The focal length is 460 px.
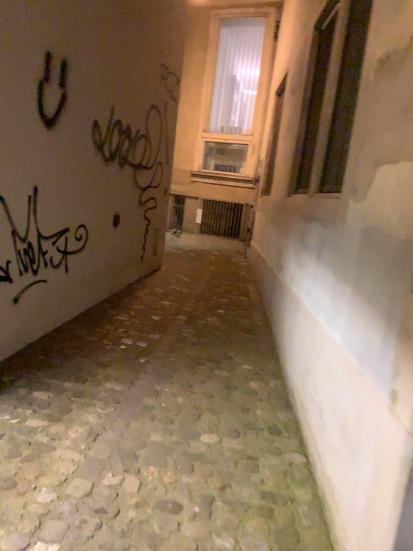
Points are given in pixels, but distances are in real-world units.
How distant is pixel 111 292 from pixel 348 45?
8.49 ft

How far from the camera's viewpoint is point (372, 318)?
5.17 feet

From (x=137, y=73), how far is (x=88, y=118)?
0.90m

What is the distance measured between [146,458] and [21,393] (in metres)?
0.79

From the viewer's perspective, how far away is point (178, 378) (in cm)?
268

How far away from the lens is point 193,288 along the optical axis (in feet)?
14.9

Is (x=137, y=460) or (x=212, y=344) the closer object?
(x=137, y=460)

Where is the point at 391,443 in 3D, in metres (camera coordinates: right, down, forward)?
(0.52, 0.48, 1.27)

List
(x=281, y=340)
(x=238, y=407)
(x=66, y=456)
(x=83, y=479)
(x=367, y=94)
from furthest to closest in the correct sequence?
(x=281, y=340) → (x=238, y=407) → (x=367, y=94) → (x=66, y=456) → (x=83, y=479)

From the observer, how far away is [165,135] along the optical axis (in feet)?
15.0

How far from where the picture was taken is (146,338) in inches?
127

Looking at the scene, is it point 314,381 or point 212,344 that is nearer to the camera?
point 314,381

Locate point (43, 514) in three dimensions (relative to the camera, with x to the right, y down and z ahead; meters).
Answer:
(-0.57, 0.86, 1.59)

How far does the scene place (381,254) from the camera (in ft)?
5.18

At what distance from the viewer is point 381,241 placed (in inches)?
62.7

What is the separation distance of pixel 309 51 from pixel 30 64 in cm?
257

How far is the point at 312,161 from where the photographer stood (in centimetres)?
327

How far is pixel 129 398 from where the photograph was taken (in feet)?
7.85

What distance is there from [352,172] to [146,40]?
253 cm

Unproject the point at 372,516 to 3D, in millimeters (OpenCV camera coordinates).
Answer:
(482, 715, 1319)

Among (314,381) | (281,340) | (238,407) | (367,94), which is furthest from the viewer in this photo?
(281,340)

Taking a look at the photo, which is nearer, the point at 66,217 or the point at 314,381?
the point at 314,381

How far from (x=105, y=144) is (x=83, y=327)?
4.43 ft
